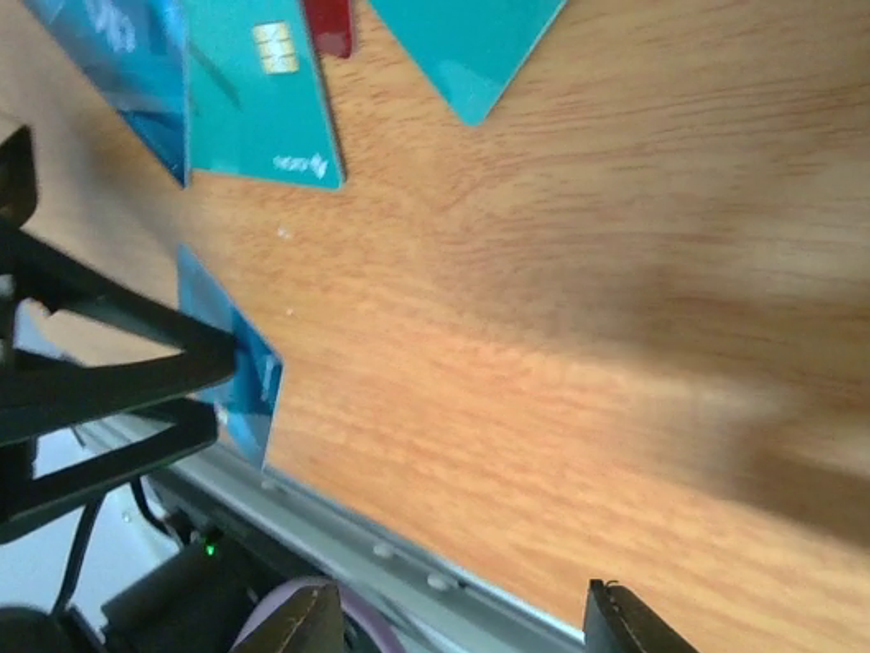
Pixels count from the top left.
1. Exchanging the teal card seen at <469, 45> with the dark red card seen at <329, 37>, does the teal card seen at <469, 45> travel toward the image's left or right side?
left
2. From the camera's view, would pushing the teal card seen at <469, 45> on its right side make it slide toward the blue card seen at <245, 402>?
yes
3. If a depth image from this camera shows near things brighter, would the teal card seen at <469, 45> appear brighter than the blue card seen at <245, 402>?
yes
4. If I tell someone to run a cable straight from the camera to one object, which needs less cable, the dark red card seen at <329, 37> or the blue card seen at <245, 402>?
the dark red card
